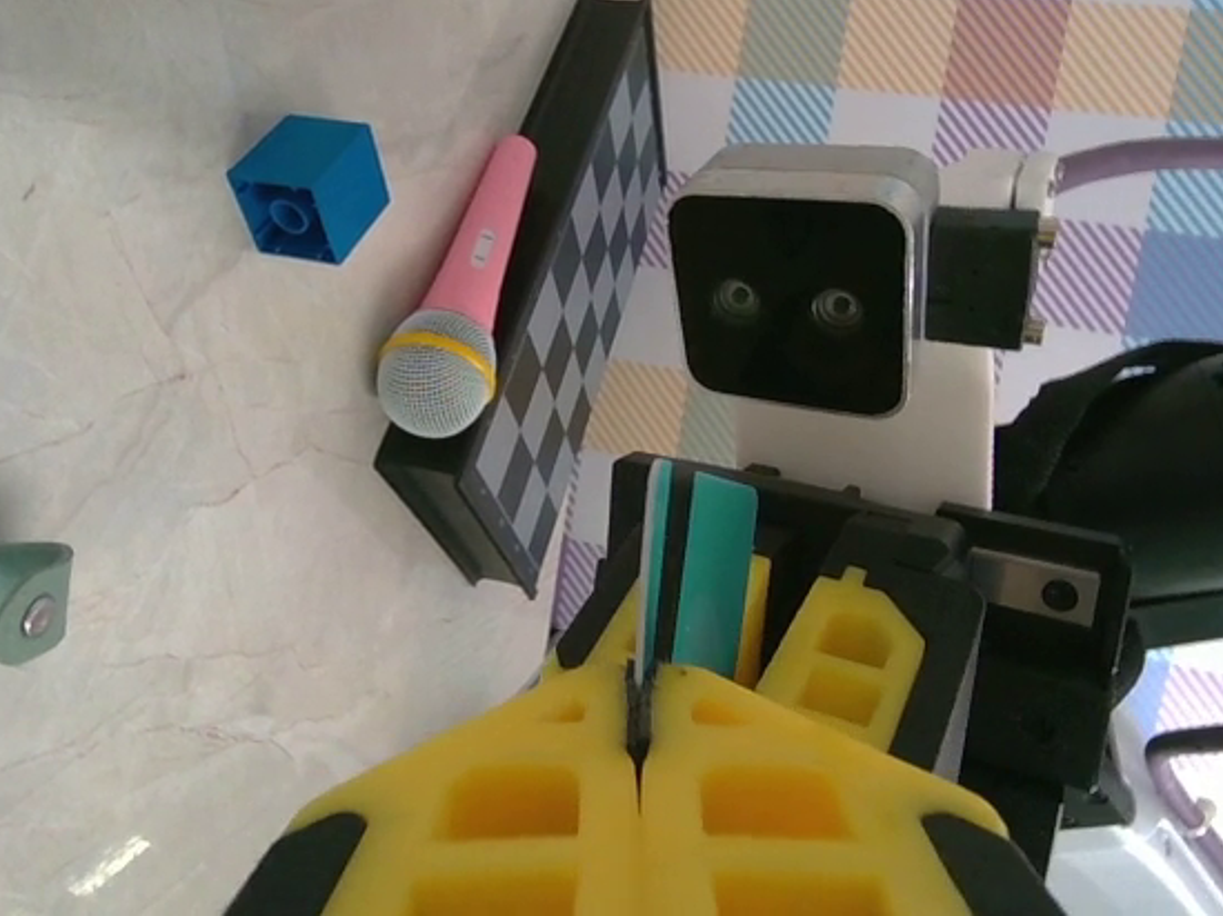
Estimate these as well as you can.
Would a camera move just long enough to touch the teal card at 701,561 be too short to touch the blue block at 305,187?
Answer:
yes
Cropping away the lower part of the picture bit by bit, which of the teal card at 701,561 or the blue block at 305,187 is the last to remain?
Answer:
the blue block
With +z pointing forward from the camera, does the pink microphone at 461,296 have the greater z coordinate compared with the teal card at 701,561?
Answer:
yes
Turn this photo 90° to the right: does the blue block at 305,187 end up below or above the teal card at 701,561?
Answer:
above
Which direction, left or right as seen in the image, should the pink microphone at 461,296 be nudged to get it closer to the teal card at 701,561?
Answer:
right
